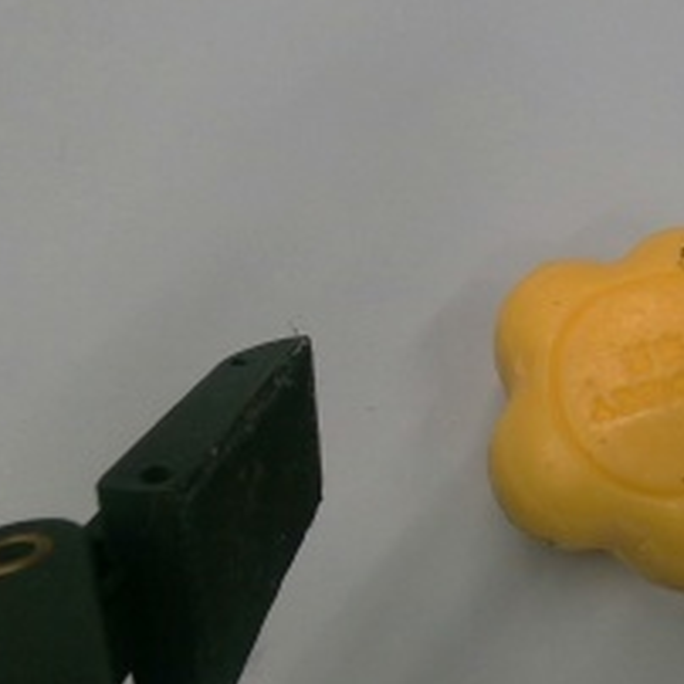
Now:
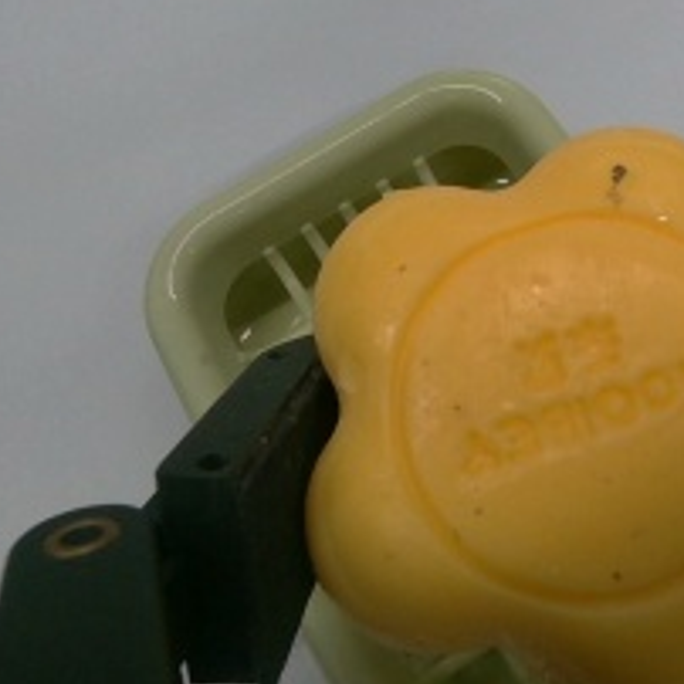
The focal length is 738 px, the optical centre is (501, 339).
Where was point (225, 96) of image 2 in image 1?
out of view
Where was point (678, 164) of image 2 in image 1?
moved
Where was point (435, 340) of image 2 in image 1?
moved
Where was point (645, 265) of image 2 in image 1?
moved
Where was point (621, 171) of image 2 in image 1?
moved
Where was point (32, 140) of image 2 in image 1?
out of view
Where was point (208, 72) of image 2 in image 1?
out of view
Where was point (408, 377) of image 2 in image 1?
moved
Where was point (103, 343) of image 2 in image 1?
out of view
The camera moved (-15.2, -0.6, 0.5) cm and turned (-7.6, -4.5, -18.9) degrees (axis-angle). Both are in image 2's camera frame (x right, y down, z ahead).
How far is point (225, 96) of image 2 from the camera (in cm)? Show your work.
Same point in image 1: out of view, so can't triangulate
Estimated depth ≈ 18.0 cm
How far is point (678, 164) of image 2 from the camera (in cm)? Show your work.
Same point in image 1: it moved, so can't triangulate
Estimated depth ≈ 7.8 cm
